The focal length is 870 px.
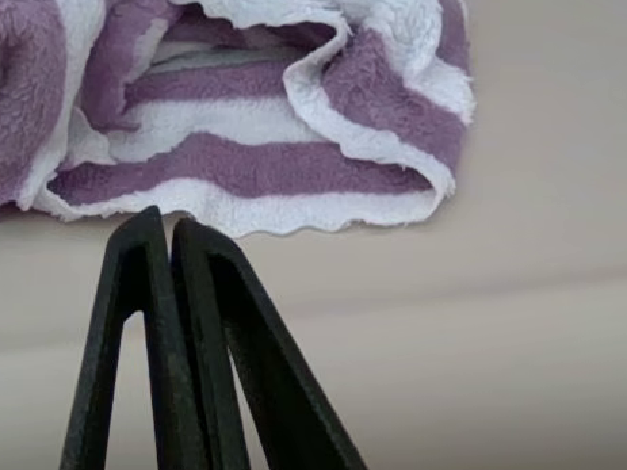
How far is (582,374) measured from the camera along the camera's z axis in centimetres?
22.8

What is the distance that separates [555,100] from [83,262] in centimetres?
16.7

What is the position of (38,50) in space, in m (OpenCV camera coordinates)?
(-0.068, -0.046, 0.211)

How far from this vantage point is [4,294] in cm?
21.8

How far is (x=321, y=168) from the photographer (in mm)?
268

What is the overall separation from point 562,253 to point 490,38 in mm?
111

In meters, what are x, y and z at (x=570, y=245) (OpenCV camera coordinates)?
(0.067, 0.003, 0.256)

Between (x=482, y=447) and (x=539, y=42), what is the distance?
6.61 inches

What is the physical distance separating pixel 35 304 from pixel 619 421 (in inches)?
5.81

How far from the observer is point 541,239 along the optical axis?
256 millimetres

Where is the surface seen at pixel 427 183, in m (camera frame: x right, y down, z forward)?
(0.031, -0.014, 0.264)

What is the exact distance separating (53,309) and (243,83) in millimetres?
111

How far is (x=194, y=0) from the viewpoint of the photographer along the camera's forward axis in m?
0.281

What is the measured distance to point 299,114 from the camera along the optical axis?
0.929 ft

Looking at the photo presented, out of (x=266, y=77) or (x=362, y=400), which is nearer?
(x=362, y=400)

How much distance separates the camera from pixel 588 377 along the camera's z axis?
9.00 inches

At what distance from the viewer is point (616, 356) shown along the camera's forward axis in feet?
0.761

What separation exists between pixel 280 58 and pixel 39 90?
110 mm

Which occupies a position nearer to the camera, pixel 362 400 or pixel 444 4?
pixel 362 400

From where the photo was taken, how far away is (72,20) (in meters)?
0.224
